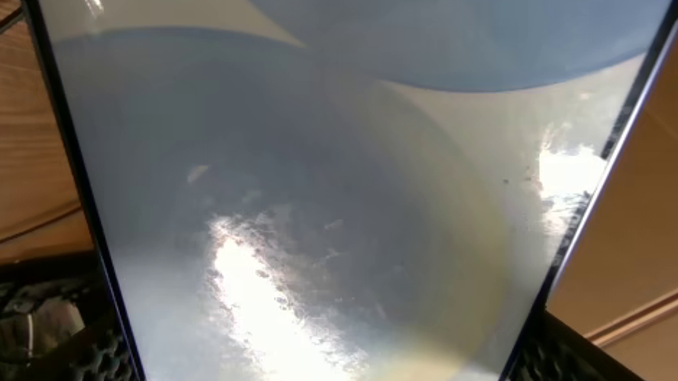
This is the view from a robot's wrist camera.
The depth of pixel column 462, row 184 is three inches.
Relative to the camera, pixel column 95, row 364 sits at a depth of three inches.
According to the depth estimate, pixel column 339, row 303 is three inches from the camera.
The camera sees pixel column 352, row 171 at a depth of three inches.
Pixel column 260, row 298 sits three inches from the camera.
